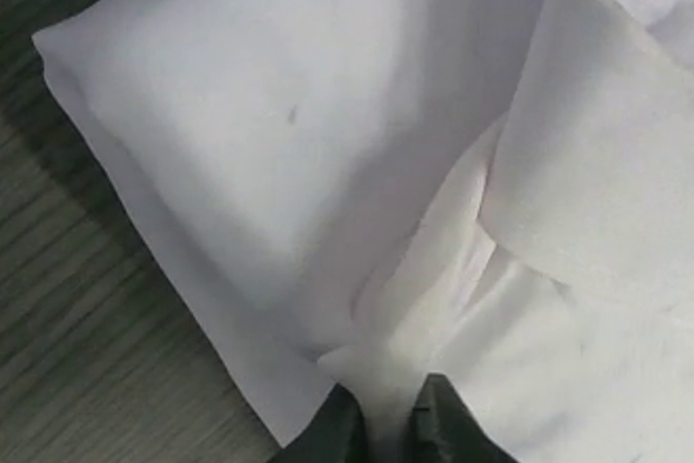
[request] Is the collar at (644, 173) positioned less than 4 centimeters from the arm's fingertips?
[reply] nope
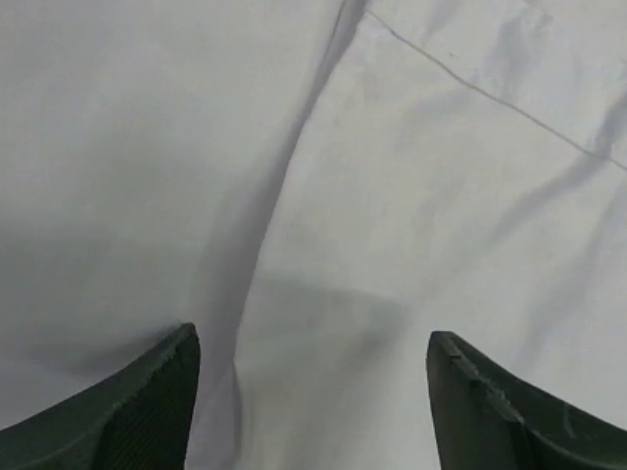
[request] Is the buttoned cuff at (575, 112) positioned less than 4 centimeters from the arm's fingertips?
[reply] nope
